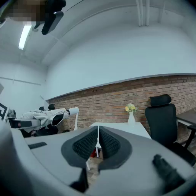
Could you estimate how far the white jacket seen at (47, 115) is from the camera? 182 mm
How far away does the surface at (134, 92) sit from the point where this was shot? 872 mm
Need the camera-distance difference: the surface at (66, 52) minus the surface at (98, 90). 490 mm
